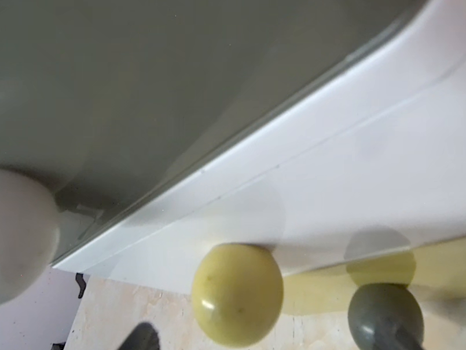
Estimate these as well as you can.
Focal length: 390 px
In reality, the yellow knob is 3 centimetres wide.
The estimated depth of the yellow knob from the camera is 11 centimetres.
